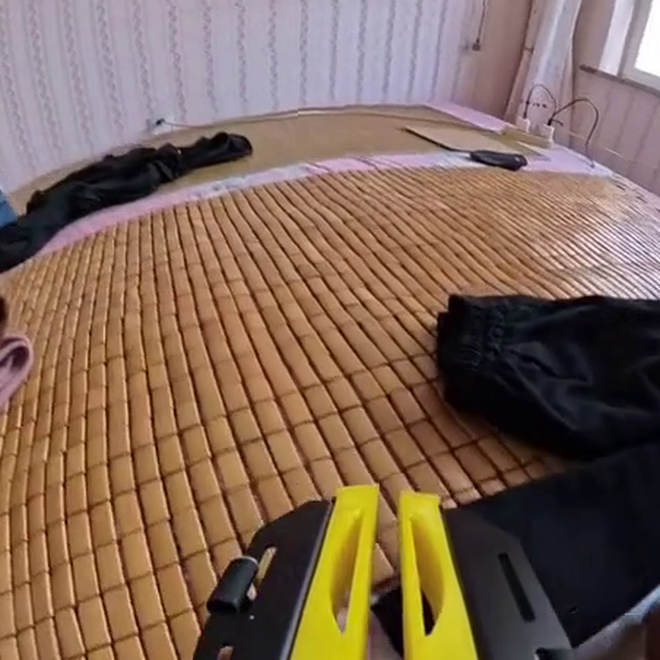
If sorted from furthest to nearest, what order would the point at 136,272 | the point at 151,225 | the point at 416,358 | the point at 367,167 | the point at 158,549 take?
the point at 367,167, the point at 151,225, the point at 136,272, the point at 416,358, the point at 158,549

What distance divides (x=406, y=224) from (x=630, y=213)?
667mm

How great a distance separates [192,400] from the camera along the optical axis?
1.280 ft

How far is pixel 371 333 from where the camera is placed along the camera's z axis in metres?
0.46

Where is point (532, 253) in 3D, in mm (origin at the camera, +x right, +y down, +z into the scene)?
(322, -145, 645)

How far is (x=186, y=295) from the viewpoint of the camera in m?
0.54

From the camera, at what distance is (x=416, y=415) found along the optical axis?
0.36 meters

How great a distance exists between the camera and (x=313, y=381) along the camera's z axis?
0.40 meters

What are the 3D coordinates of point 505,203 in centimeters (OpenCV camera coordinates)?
(34.8, -28.4, 82.5)

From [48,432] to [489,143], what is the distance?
4.583 ft

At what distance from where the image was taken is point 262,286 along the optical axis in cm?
55.1

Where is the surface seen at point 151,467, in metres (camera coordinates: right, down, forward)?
(-0.158, 0.107, 0.329)

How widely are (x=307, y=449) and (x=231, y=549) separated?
0.347 ft

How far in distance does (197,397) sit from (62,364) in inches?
8.60

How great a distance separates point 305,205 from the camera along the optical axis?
786 mm

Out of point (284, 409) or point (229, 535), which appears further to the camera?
point (284, 409)

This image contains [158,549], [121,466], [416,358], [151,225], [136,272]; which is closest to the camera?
[158,549]

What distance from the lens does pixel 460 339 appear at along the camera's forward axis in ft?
1.33

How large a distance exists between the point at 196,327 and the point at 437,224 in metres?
0.44

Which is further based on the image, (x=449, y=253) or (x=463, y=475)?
(x=449, y=253)

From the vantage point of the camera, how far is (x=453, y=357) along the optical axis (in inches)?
15.25

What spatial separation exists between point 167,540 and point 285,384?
0.18m

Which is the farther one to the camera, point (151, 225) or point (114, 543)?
point (151, 225)
